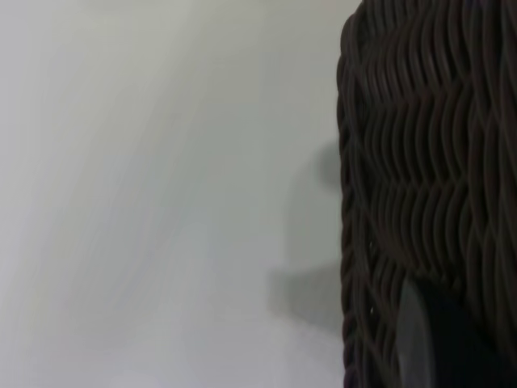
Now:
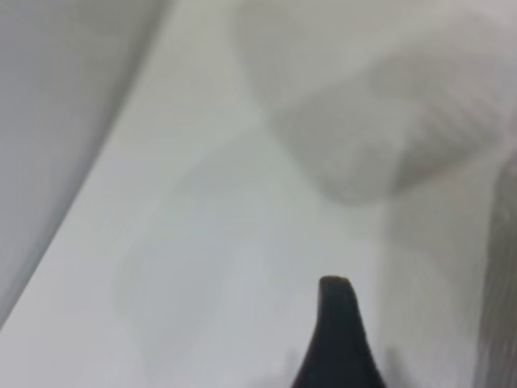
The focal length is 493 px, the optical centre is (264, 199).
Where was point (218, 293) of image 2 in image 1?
[137, 77]
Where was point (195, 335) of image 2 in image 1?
[115, 120]
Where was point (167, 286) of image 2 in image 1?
[85, 67]
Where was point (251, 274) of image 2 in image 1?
[173, 57]
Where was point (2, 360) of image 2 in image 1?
out of view
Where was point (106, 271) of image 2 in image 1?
[23, 47]
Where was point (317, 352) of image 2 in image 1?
on the gripper
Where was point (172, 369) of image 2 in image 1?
[92, 153]
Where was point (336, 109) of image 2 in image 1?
out of view
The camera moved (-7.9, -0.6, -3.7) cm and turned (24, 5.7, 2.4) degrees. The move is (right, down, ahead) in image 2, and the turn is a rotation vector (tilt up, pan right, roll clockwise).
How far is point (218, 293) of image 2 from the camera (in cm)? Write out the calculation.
Match in image 1: (137, 77)
Lens distortion: small
Without the rotation = (137, 77) rotated by (-24, -5.7, -2.4) degrees = (84, 293)
Parallax in x = 84 - 218 = -134 px
Pixels from centre = 84 - 264 = -180 px
Depth = (focal length * move right - pixels from centre * move ahead) / parallax = (493 * (-7.9) - (-180) * (-3.7)) / (-134) = (-3894.7 - 666) / (-134) = -4560.7 / (-134) = 34.0 cm
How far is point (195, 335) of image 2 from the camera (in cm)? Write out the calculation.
Match in image 1: (115, 120)
Lens distortion: small
Without the rotation = (115, 120) rotated by (-24, -5.7, -2.4) degrees = (56, 339)
Parallax in x = 56 - 195 = -139 px
Pixels from centre = 56 - 264 = -208 px
Depth = (focal length * move right - pixels from centre * move ahead) / parallax = (493 * (-7.9) - (-208) * (-3.7)) / (-139) = (-3894.7 - 769.6) / (-139) = -4664.3 / (-139) = 33.6 cm
